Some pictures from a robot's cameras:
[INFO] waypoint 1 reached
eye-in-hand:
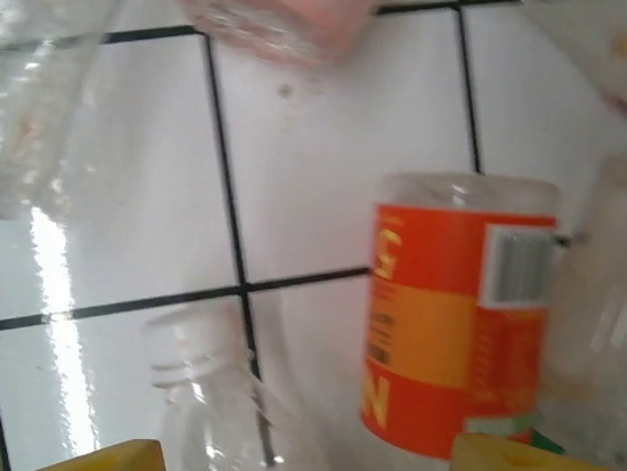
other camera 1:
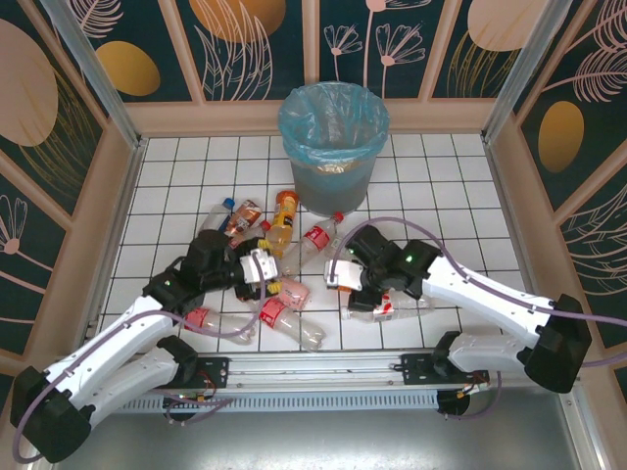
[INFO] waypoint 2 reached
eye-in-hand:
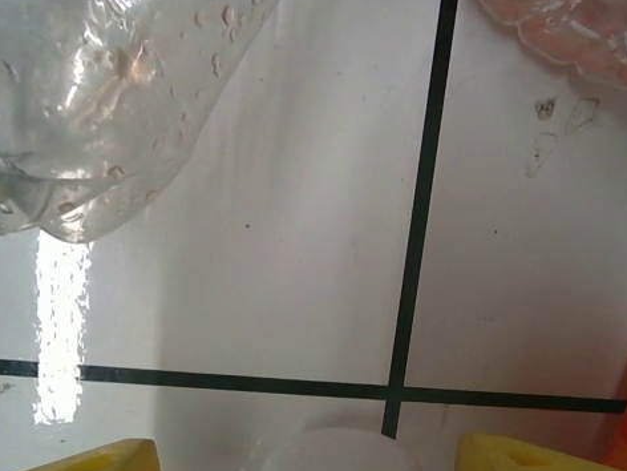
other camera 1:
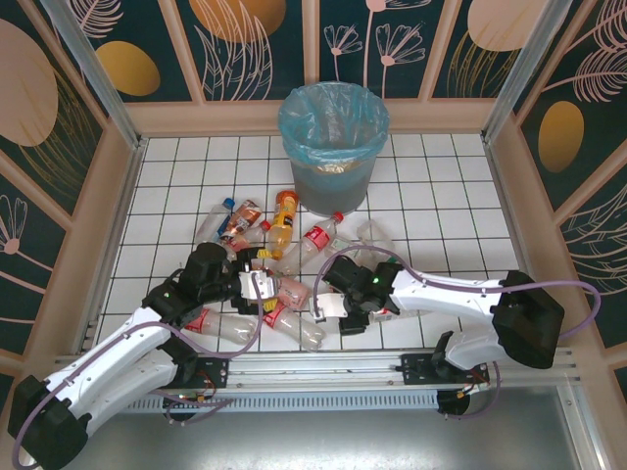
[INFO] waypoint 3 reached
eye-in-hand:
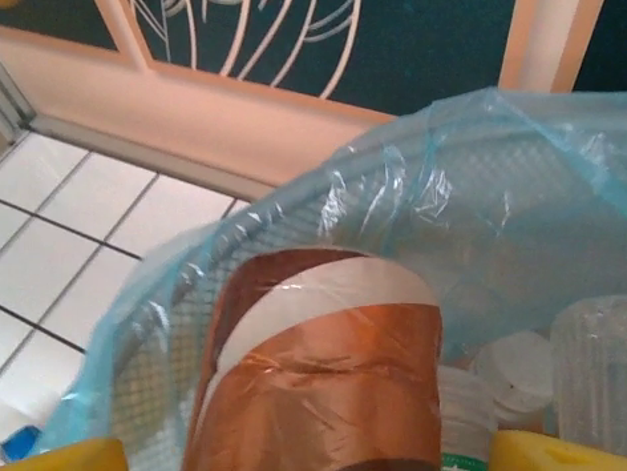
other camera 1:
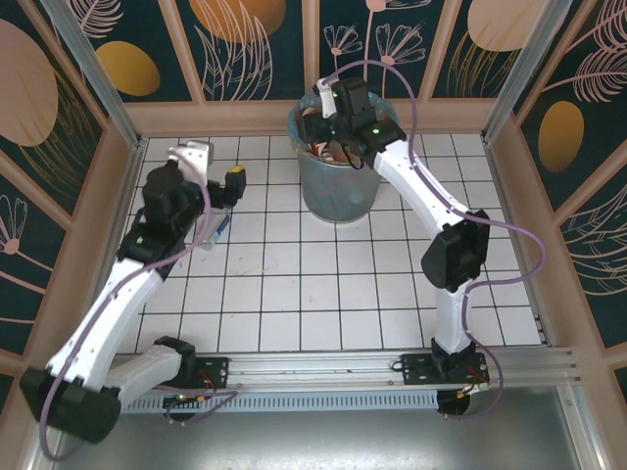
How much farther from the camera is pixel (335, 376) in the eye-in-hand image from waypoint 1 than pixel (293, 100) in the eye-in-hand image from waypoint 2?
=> 8.8 cm
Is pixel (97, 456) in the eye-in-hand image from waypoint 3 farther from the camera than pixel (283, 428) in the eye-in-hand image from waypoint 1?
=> no
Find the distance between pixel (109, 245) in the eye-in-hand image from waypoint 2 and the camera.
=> around 11.9 cm
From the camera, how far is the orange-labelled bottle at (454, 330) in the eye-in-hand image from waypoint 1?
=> around 15.4 cm
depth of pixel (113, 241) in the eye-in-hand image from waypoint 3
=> around 51.4 cm
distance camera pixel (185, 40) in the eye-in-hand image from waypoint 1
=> around 19.9 cm
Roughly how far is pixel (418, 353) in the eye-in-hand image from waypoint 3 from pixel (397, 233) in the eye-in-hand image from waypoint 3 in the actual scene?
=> around 5.0 cm
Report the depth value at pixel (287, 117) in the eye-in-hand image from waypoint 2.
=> around 12.0 cm
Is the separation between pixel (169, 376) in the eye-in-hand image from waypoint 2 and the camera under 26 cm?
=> yes
